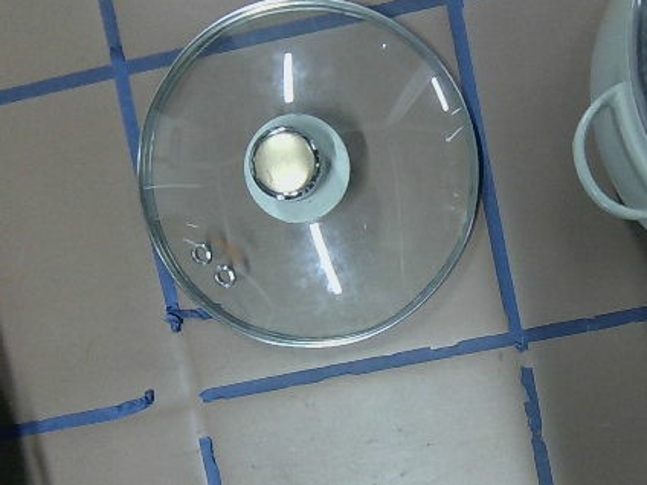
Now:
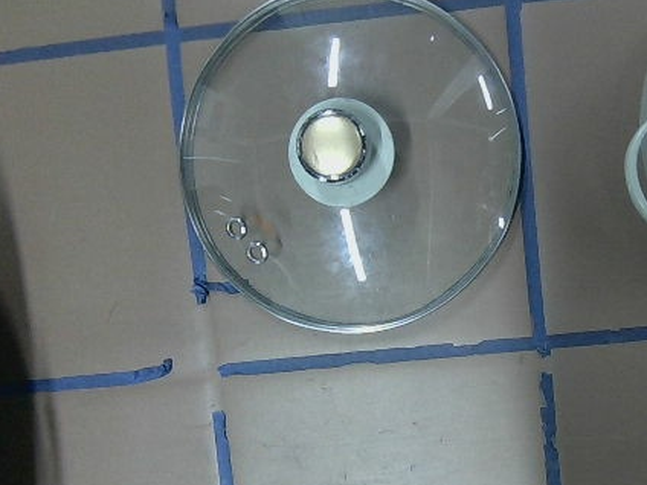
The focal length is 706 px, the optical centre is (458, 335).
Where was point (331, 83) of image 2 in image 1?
[283, 99]
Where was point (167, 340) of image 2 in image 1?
[146, 372]
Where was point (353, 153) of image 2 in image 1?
[306, 168]
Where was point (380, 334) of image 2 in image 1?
[357, 345]
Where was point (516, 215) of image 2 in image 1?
[479, 213]
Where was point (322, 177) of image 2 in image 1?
[279, 195]
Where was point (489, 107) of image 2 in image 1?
[444, 108]
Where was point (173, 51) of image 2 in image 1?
[122, 84]
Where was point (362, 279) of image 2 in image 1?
[333, 292]
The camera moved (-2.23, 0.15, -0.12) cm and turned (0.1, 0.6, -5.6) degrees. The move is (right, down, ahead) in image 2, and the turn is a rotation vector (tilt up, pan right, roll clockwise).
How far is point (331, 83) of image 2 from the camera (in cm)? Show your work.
Same point in image 1: (283, 99)
Lens distortion: small
Without the rotation = (283, 99) rotated by (-0.1, -0.6, 5.6) degrees = (299, 83)
Disparity in x = 299 − 331 = -32 px
Pixels from centre = 299 − 458 = -159 px
Depth = (focal length × move right − pixels from centre × move ahead) / disparity = (706 × (-2.23) − (-159) × (-0.12)) / (-32) = (-1574.38 − 19.08) / (-32) = -1593.46 / (-32) = 49.8 cm
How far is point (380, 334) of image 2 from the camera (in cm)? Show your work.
Same point in image 1: (357, 345)
Lens distortion: small
Without the rotation = (357, 345) rotated by (-0.1, -0.6, 5.6) degrees = (349, 336)
Disparity in x = 349 − 380 = -31 px
Pixels from centre = 349 − 458 = -109 px
Depth = (focal length × move right − pixels from centre × move ahead) / disparity = (706 × (-2.23) − (-109) × (-0.12)) / (-31) = (-1574.38 − 13.08) / (-31) = -1587.46 / (-31) = 51.2 cm
